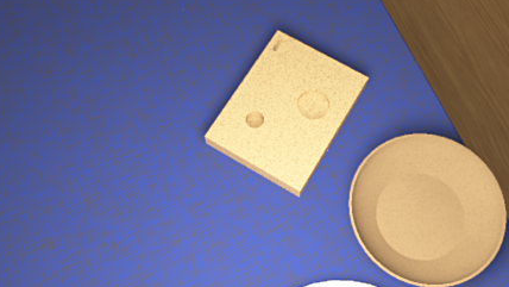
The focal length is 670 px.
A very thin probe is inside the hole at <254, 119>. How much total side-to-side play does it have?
0.020 meters

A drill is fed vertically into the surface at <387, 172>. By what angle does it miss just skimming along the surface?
50°

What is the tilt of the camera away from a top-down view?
21°

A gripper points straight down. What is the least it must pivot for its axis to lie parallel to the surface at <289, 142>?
90°

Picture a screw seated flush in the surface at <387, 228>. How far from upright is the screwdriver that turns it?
1°

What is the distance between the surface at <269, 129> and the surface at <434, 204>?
0.186 meters

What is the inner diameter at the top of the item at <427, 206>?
0.147 meters

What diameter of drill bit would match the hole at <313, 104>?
0.035 meters

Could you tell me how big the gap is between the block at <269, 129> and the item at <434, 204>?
0.043 meters

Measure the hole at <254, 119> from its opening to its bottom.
0.016 meters

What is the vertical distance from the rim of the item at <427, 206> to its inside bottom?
0.033 meters

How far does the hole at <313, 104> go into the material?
0.008 meters

